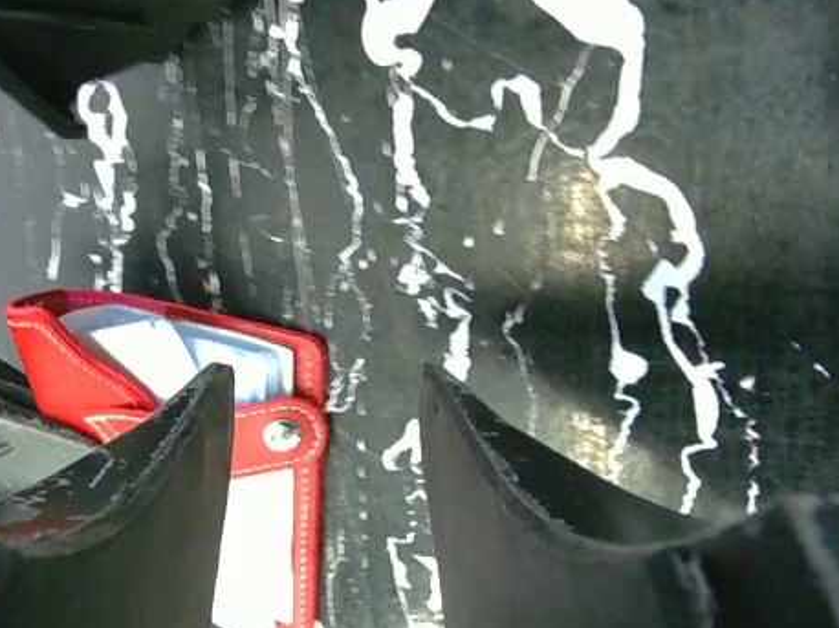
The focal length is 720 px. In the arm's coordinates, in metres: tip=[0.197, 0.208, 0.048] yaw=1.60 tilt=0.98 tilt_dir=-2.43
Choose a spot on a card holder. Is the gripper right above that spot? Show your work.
Card holder: at (87, 394)
Spot straight below the gripper: (430, 354)
Error right in the image ≈ -0.094 m
Error up in the image ≈ -0.020 m
Image right, in the arm's axes = (cos(yaw), sin(yaw)) = (cos(1.60), sin(1.60)) = (-0.029, 1.000)
Image up, in the arm's axes = (-sin(yaw), cos(yaw)) = (-1.000, -0.029)
Move = error right × image right + error up × image up = -0.094 × (-0.029, 1.000) + (-0.020) × (-1.000, -0.029) = (0.023, -0.093) m
Goal = tip + move = (0.197, 0.208) + (0.023, -0.093) = (0.220, 0.115) m
Length of the move = √(0.023² + (-0.093)²) = 0.096 m
Lined up (within 0.02 m)? 0.096 ≥ 0.02, so no
